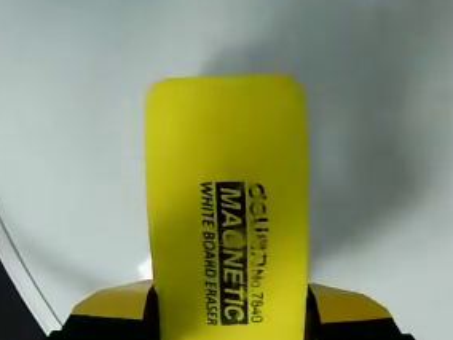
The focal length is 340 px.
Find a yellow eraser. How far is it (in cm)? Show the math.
Position in the image: (225, 138)
Endpoints: (150, 237), (307, 237)
Span in pixels = 307 - 150 = 157 px
Real span ~ 4.3 cm
Distance from the camera = focal length * real span / span in pixels = 340 * 4.3 / 157 = 9.3 cm
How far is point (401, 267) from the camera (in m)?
0.143
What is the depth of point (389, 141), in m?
0.145
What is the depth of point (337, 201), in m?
0.147
